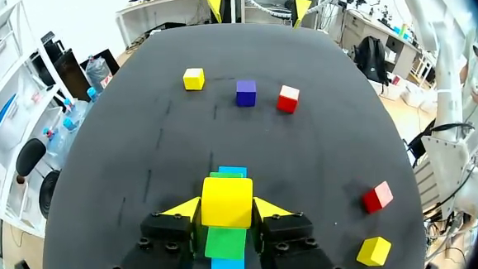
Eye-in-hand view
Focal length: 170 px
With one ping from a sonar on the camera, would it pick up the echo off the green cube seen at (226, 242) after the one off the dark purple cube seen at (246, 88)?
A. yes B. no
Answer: B.
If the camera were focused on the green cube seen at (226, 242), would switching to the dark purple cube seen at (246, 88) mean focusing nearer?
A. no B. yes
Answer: A.
